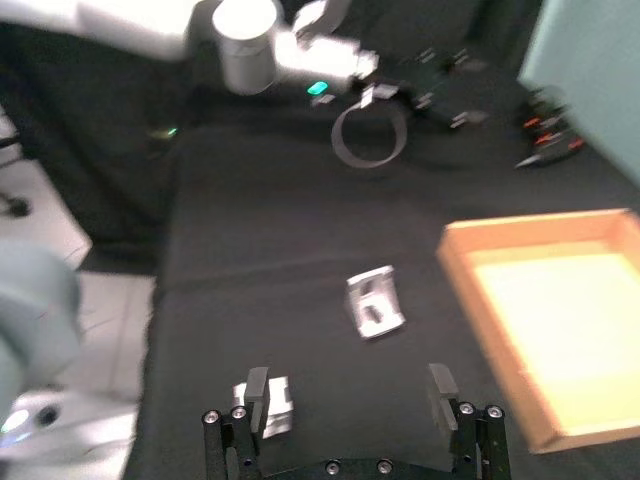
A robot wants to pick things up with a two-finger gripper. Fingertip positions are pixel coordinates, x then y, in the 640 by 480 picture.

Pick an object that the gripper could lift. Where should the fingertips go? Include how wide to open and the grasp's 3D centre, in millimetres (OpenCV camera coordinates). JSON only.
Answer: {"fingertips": [[344, 313], [391, 291]], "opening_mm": 51, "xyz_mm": [44, 54, 350]}

